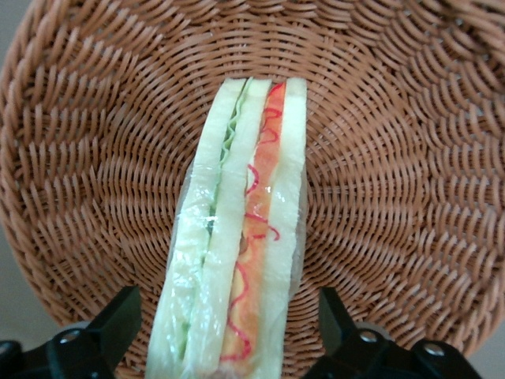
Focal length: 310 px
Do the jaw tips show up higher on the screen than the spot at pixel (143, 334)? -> yes
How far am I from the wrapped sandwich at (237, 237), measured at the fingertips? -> roughly 55 millimetres
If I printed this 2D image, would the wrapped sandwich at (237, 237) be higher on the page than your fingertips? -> yes
